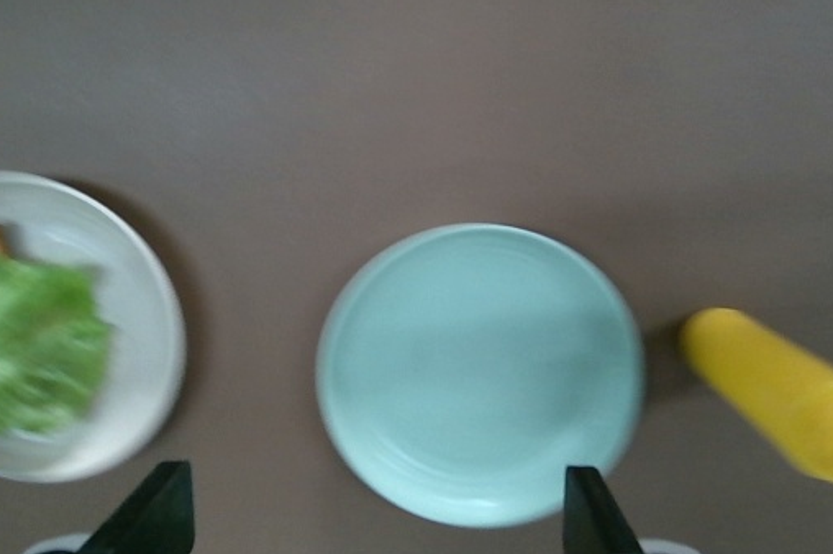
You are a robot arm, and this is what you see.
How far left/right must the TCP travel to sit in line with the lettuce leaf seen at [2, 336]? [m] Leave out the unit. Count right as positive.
-0.243

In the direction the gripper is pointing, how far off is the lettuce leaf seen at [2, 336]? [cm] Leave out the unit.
21.6

